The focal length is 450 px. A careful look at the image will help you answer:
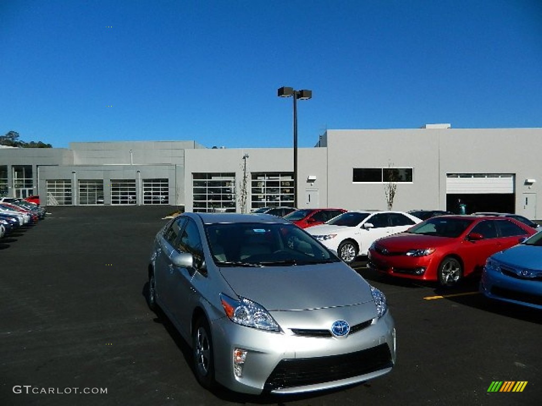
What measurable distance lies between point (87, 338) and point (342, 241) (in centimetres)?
758

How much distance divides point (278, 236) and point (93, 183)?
55.9 metres

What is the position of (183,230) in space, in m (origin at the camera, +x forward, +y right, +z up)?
(5.72, -1.11, -0.35)

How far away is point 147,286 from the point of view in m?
8.55

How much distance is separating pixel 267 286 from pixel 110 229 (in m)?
23.1

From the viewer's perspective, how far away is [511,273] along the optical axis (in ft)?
21.0

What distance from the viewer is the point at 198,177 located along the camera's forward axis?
3325 centimetres

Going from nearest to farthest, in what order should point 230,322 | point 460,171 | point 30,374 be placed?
point 230,322, point 30,374, point 460,171

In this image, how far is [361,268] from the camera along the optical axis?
10930 millimetres

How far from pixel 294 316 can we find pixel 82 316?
410cm

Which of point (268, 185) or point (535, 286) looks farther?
point (268, 185)

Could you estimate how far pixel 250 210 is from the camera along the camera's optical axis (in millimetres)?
32438

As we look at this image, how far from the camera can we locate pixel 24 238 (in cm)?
1972

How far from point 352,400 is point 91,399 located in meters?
2.23

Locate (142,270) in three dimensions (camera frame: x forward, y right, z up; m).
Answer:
(10.43, -2.99, -1.59)

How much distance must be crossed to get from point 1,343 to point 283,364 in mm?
3723

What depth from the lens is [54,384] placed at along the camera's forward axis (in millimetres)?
4117

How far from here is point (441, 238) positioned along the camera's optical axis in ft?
29.1

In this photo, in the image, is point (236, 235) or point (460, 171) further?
point (460, 171)

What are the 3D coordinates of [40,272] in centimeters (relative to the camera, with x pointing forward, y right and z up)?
(1030, -531, -160)

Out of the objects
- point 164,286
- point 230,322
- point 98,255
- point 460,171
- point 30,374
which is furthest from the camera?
point 460,171

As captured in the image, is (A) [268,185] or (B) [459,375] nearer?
(B) [459,375]

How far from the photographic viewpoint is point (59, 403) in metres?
3.75
